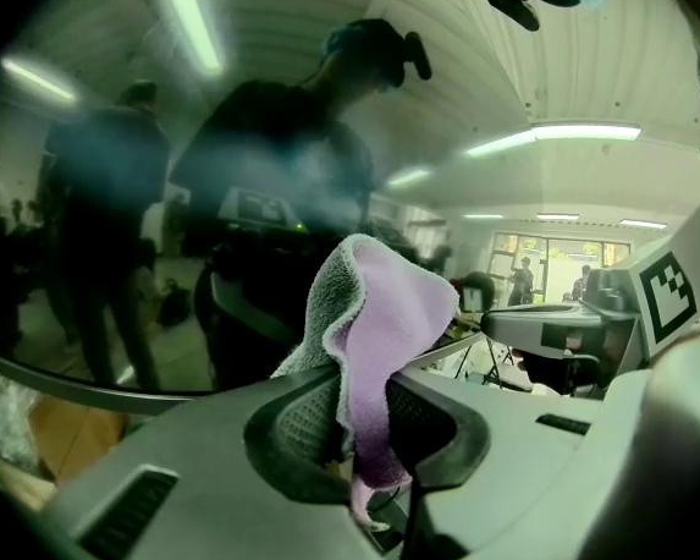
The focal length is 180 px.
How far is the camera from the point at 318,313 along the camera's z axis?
10.7cm

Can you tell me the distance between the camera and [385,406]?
89 mm

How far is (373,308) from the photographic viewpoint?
0.330ft

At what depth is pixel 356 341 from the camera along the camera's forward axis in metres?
0.096

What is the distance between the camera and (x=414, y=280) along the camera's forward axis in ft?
0.379

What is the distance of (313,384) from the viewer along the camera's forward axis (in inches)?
2.95

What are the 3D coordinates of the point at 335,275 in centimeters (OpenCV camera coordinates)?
(-0.8, -0.2, 10.5)

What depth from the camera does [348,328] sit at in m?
0.097

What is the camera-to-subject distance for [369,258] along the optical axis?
0.110 m

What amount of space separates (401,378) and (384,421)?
31 mm

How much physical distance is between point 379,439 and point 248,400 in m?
0.079

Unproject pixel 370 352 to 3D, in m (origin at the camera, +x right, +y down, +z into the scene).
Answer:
(0.011, 0.039, 0.095)

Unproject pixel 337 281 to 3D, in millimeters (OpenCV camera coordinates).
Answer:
(-7, 1, 104)

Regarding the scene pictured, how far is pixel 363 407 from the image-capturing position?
0.290 feet
